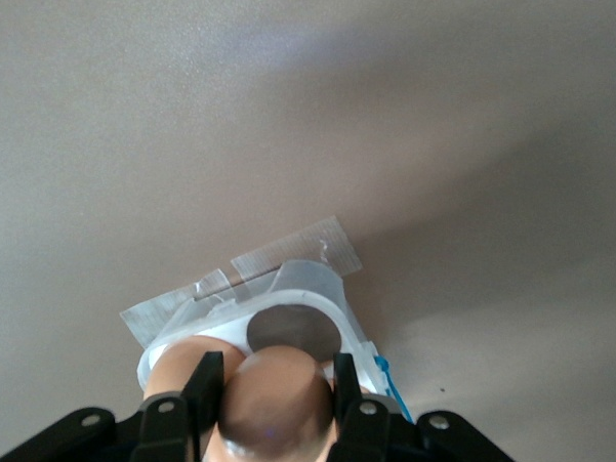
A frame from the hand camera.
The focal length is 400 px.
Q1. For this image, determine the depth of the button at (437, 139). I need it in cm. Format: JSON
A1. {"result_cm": null}

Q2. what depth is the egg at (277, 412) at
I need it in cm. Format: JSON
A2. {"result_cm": 13.0}

